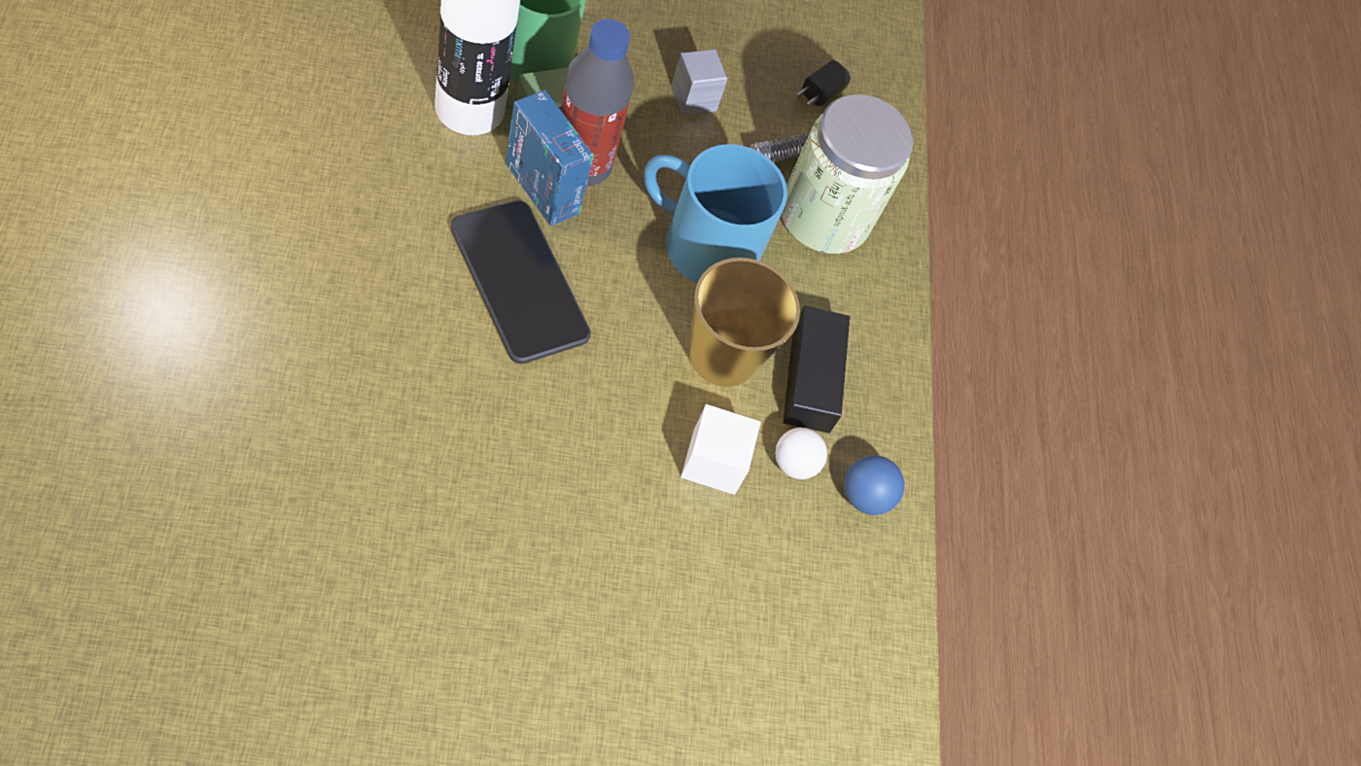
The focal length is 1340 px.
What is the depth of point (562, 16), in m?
1.110
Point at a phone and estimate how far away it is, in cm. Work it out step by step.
Location: (520, 281)
Opposite edges: (483, 297), (557, 263)
Apparent size = sqrt((557 - 483)**2 + (297 - 263)**2) = 81 px
Physical size ~ 6.8 cm
Distance = focal length * physical size / apparent size = 1340 * 6.8 / 81 = 112.5 cm
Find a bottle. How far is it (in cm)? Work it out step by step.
Location: (600, 94)
Opposite edges: (564, 93), (627, 109)
Apparent size = sqrt((627 - 564)**2 + (109 - 93)**2) = 65 px
Physical size ~ 5.1 cm
Distance = focal length * physical size / apparent size = 1340 * 5.1 / 65 = 105.1 cm
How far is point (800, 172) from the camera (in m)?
1.113
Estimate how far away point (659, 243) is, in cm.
113.3
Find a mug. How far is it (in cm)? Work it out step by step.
Location: (725, 194)
Opposite edges: (671, 221), (785, 183)
Apparent size = sqrt((785 - 671)**2 + (221 - 183)**2) = 120 px
Physical size ~ 9.7 cm
Distance = focal length * physical size / apparent size = 1340 * 9.7 / 120 = 108.3 cm
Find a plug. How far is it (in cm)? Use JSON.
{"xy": [824, 84], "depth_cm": 122.0}
